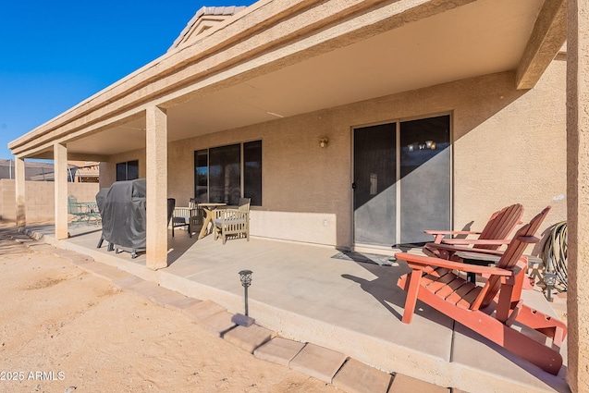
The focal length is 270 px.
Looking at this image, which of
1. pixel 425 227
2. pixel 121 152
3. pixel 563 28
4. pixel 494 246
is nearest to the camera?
pixel 563 28

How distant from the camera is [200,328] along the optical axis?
99.8 inches

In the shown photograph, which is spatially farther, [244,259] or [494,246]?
[244,259]

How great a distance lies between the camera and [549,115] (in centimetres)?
318

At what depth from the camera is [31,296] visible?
350cm

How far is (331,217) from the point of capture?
4.90m

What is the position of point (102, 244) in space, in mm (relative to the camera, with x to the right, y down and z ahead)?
(-3782, 945, 5363)

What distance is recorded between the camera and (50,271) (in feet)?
14.9

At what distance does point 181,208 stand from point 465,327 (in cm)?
678

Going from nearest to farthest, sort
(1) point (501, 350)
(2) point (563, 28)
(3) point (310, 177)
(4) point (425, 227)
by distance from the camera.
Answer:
(1) point (501, 350), (2) point (563, 28), (4) point (425, 227), (3) point (310, 177)

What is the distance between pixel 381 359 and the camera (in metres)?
1.87

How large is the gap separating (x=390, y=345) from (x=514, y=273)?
0.90m

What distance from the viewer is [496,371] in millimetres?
1564

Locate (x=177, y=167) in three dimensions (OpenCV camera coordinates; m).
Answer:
(-3.31, -0.81, 7.76)

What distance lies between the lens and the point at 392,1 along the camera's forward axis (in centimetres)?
189

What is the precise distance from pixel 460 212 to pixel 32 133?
29.8 ft

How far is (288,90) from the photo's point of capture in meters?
4.04

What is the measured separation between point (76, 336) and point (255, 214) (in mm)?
3770

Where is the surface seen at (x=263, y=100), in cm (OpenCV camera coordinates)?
(-52, -157, 446)

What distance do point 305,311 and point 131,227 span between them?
329cm

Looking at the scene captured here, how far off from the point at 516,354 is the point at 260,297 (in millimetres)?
1950

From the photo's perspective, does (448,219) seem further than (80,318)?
Yes

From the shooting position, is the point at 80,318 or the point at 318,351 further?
the point at 80,318
